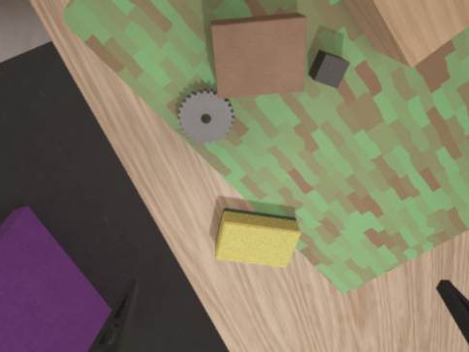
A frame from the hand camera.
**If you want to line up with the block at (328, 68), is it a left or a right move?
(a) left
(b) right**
(b)

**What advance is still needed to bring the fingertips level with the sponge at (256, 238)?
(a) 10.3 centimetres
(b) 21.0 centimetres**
(b)

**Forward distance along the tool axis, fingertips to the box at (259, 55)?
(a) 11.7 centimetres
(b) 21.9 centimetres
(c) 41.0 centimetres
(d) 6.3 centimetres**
(b)

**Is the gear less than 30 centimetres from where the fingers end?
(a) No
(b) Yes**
(b)

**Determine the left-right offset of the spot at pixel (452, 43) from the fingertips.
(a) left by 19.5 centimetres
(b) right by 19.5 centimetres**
(b)

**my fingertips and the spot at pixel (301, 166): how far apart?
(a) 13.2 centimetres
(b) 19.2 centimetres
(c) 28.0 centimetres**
(c)

